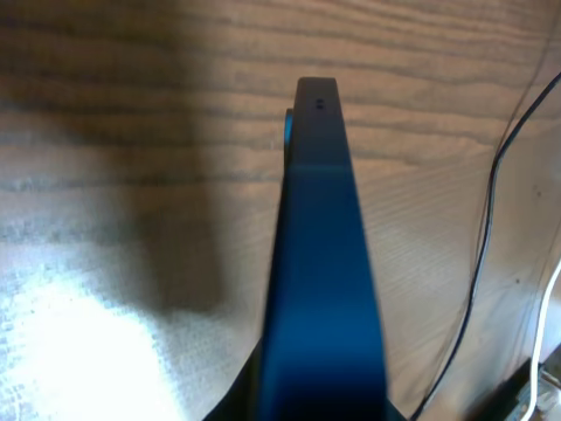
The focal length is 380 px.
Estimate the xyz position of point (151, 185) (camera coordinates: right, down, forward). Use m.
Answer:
(-0.048, -0.009, 0.145)

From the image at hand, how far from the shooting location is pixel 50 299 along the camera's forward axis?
137mm

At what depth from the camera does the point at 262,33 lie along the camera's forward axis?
0.152 m

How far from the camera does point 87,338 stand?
5.85 inches

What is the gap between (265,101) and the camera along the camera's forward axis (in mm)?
162

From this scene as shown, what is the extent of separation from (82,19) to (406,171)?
0.184 metres

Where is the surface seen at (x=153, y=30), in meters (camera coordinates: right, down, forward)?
(-0.042, -0.060, 0.130)

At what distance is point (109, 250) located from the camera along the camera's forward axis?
0.471 ft

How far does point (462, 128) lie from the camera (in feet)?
0.847

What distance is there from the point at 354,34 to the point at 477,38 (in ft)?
0.375

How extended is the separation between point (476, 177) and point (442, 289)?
98 mm

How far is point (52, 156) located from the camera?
0.124m

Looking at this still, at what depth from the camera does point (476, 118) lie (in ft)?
0.869

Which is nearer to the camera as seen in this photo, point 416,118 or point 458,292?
point 416,118

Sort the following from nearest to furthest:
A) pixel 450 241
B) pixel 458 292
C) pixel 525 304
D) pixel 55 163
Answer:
pixel 55 163
pixel 450 241
pixel 458 292
pixel 525 304

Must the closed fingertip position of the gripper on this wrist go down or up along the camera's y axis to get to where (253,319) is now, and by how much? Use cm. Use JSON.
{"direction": "down", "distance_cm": 2.2}

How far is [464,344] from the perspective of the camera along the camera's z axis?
0.384 meters

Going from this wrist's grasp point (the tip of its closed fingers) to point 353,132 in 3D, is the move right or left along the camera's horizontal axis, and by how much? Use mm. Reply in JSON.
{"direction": "right", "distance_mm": 32}

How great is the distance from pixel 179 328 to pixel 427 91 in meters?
0.189

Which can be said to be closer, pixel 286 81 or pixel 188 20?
pixel 188 20

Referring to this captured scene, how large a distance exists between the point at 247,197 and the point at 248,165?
14 mm

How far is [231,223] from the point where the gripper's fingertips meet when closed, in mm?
86

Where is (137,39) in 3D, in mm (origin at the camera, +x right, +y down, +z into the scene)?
(-47, -56, 128)

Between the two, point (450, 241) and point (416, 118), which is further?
point (450, 241)

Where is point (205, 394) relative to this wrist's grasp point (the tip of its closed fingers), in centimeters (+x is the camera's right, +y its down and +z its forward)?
(-4.4, 5.8, 9.7)

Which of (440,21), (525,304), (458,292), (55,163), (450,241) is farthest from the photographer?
(525,304)

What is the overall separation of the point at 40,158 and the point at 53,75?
0.084 feet
